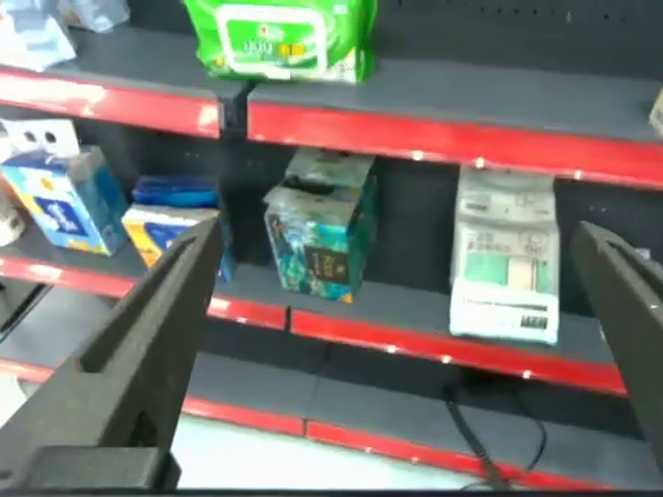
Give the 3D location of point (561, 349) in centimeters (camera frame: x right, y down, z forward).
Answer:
(38.1, 16.9, 71.8)

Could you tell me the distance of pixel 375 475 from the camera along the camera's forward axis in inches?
42.93

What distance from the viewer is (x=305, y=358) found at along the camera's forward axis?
1189 millimetres

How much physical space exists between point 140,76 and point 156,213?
1.149 feet

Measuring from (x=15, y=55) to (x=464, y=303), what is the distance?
726mm

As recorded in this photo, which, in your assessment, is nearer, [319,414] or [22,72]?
[22,72]

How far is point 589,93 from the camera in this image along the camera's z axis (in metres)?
0.487

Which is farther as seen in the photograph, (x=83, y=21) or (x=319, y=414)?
(x=319, y=414)

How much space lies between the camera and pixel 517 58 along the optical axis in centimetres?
56.6

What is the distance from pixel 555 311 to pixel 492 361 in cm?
13.5

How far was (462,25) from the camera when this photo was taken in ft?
2.173

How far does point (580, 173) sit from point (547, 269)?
0.346 metres

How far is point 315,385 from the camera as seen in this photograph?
44.84 inches

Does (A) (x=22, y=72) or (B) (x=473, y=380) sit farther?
(B) (x=473, y=380)

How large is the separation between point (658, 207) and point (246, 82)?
2.548ft

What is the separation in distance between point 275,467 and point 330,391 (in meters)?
0.232

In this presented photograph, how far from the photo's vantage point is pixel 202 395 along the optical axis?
1145 mm

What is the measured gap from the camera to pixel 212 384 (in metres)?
1.164

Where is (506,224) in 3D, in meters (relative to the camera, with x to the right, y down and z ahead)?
(0.316, -0.043, 0.795)

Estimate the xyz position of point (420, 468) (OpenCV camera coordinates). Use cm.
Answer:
(22.1, 54.4, 109.0)

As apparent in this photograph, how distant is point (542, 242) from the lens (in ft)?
2.531
